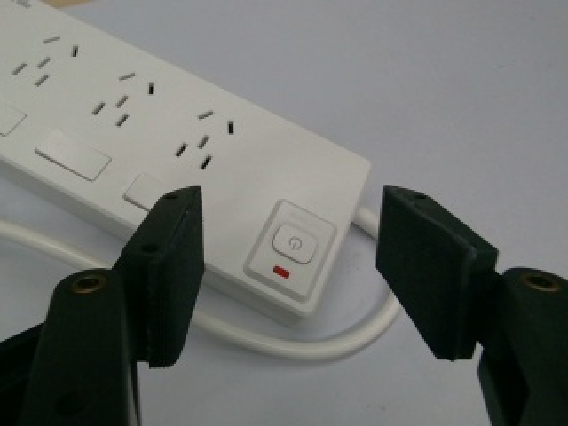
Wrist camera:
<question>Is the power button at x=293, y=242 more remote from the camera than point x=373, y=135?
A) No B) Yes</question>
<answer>A</answer>
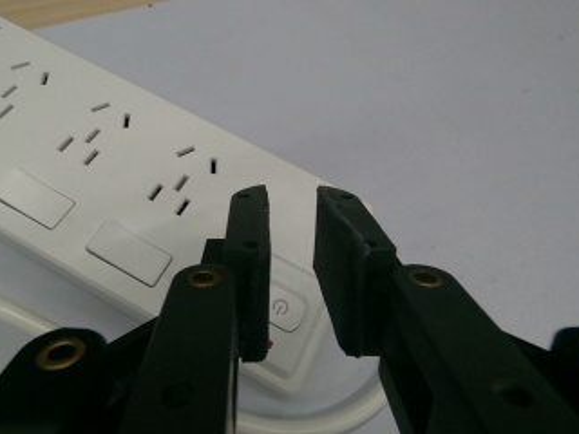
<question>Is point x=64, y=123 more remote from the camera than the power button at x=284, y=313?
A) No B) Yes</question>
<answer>B</answer>
